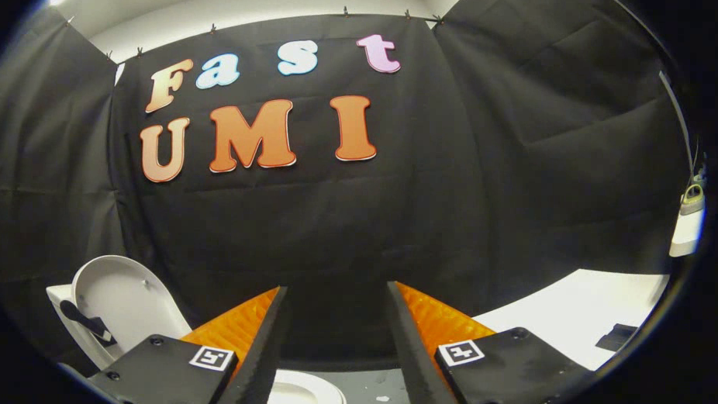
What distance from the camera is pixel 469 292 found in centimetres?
119.1

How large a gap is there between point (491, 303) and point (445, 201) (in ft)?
2.47

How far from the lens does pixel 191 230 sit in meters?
1.10

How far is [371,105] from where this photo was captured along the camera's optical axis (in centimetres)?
115.2

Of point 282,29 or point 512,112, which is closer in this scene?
point 512,112

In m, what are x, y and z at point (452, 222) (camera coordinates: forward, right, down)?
(1.167, 0.460, 0.124)

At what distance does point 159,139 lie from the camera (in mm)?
1049

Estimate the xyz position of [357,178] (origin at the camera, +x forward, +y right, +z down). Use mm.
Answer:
(1152, -8, -123)

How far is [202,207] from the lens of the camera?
3.607ft

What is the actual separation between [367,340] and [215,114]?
5.368 feet

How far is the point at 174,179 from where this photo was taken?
3.535ft

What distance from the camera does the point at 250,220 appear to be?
112.3 cm

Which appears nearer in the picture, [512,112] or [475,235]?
[512,112]

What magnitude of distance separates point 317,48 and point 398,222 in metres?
1.16

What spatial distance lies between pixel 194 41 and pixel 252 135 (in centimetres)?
101.0

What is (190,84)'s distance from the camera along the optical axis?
1.05 m

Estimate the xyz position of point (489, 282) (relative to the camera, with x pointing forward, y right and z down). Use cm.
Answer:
(116.8, 72.2, 51.9)

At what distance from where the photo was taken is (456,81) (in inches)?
44.90

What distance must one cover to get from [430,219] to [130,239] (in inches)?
67.87

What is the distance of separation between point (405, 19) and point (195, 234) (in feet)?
6.40
